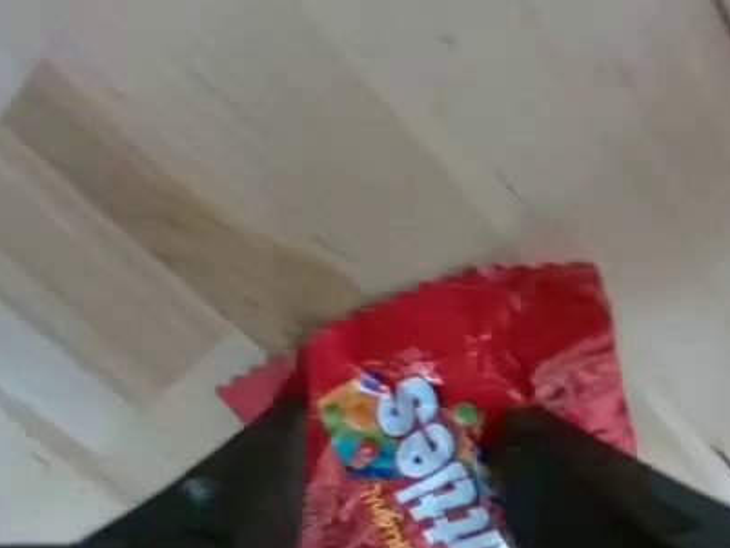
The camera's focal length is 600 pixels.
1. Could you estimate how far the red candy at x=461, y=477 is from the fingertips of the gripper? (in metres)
0.012 m
